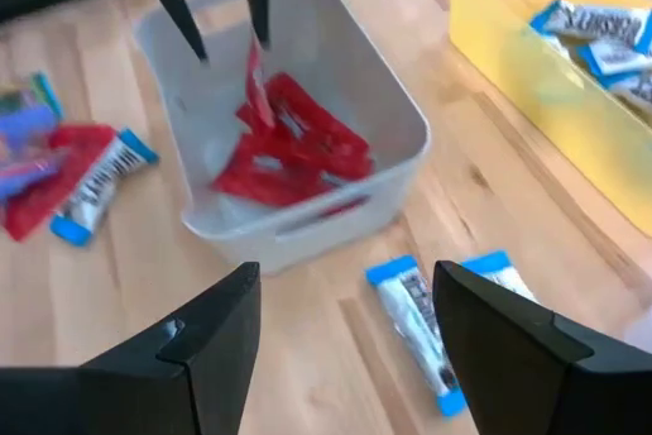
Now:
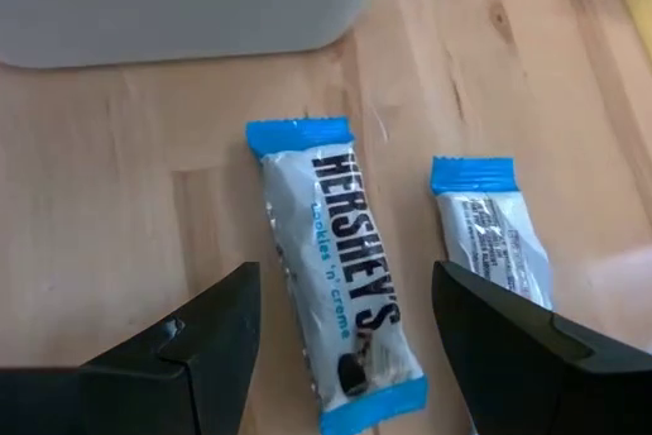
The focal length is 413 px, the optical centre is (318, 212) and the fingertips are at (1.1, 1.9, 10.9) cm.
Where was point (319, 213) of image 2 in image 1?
[410, 305]
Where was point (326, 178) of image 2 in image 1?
[409, 287]
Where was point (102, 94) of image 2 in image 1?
[301, 276]
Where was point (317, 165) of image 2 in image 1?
[402, 281]
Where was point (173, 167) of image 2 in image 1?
[337, 298]
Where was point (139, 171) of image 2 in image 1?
[324, 305]
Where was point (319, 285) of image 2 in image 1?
[419, 337]
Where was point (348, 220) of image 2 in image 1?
[424, 304]
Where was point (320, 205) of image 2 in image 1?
[410, 301]
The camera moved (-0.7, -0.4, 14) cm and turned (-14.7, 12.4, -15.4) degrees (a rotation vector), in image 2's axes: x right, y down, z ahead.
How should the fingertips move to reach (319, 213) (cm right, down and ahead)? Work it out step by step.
In image 1: (410, 305)
Lens distortion: small, but the point shifts too little to triangulate reliably
Depth ≈ 11.5 cm
Right of the camera = (x − centre x) × depth / focal length = (319 − 318) × 11.5 / 413 = 0.0 cm
Down from the camera = (y − centre y) × depth / focal length = (213 − 212) × 11.5 / 413 = 0.0 cm
From the fingertips = (right, down, depth) − fingertips = (0.0, 0.0, 11.5) − (1.1, 1.9, 10.9) = (-1.1, -1.9, 0.6) cm
Is that point where the fingertips would close? maybe
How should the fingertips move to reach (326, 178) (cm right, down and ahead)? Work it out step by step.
In image 1: (409, 287)
Lens distortion: small
Without the rotation = (409, 287) rotated by (14.7, -12.4, 15.4) degrees = (310, 189)
Parallax in x = 310 − 326 = -16 px
Pixels from centre = 310 − 318 = -8 px
Depth = (focal length × move right − pixels from centre × move ahead) / parallax = (413 × (-0.7) − (-8) × 14) / (-16) = (-289.1 − (-112)) / (-16) = -177.1 / (-16) = 11.1 cm
Right of the camera = (x − centre x) × depth / focal length = (326 − 318) × 11.1 / 413 = 0.2 cm
Down from the camera = (y − centre y) × depth / focal length = (178 − 212) × 11.1 / 413 = -0.9 cm
From the fingertips = (right, down, depth) − fingertips = (0.2, -0.9, 11.1) − (1.1, 1.9, 10.9) = (-0.9, -2.8, 0.2) cm
Is that point where the fingertips would close? no
